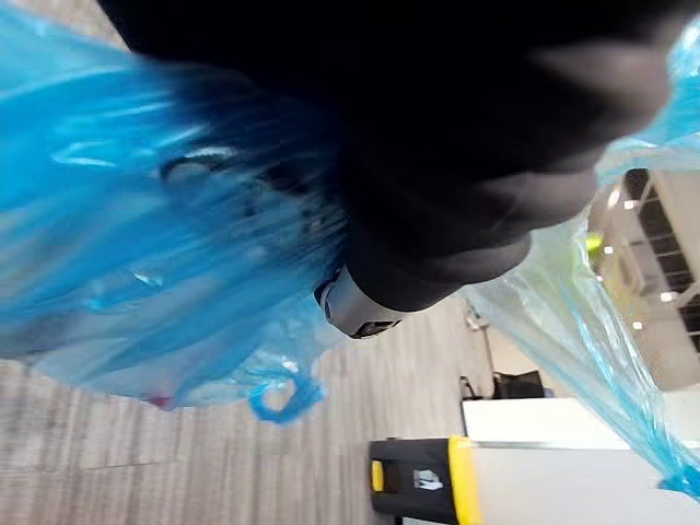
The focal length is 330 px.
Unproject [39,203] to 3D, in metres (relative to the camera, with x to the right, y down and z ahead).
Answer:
(-0.085, -0.018, 0.088)

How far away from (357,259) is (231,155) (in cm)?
4.6

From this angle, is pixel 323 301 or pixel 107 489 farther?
pixel 107 489

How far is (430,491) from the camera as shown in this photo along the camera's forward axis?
4.375 ft

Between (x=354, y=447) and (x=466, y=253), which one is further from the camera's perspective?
(x=354, y=447)

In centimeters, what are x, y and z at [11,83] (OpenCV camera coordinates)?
(-8.0, -4.3, 7.4)

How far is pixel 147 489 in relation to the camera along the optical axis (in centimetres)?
60.0

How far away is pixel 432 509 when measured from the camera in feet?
4.281

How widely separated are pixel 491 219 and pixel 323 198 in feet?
0.172

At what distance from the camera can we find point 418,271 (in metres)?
0.091

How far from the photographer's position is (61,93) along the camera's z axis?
77 mm

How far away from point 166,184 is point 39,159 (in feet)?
0.093

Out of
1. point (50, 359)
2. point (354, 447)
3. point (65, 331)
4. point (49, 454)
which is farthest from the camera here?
point (354, 447)

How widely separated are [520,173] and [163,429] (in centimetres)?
78.8

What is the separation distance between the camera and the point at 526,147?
0.059m

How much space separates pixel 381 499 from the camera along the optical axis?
4.387ft

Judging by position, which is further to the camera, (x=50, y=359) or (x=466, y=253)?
(x=50, y=359)

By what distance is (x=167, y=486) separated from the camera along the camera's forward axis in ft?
2.083

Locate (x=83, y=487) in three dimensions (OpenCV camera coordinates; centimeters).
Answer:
(-43.2, 33.7, 51.5)

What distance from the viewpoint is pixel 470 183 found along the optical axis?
6.6cm

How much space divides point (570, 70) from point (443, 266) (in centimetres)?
4.7

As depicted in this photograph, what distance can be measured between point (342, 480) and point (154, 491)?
26.45 inches

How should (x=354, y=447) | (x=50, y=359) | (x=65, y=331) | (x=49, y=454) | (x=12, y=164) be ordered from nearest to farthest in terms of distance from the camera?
1. (x=12, y=164)
2. (x=65, y=331)
3. (x=50, y=359)
4. (x=49, y=454)
5. (x=354, y=447)
